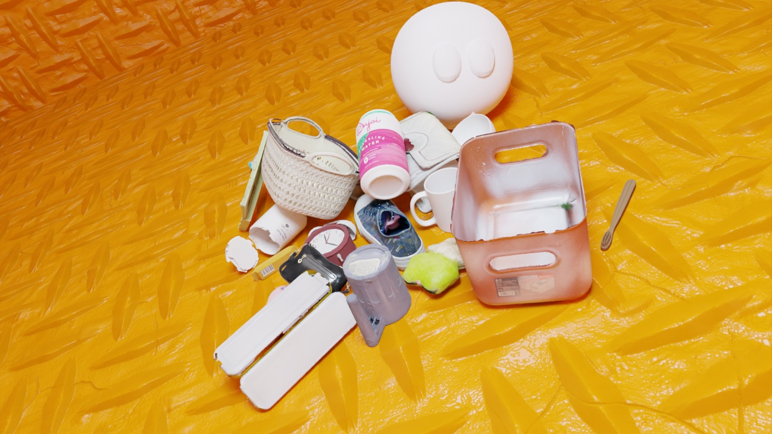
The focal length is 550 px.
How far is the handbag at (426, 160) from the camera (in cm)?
108.8
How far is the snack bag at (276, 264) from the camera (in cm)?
106.4
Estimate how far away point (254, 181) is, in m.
1.175
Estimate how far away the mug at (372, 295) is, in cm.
85.4
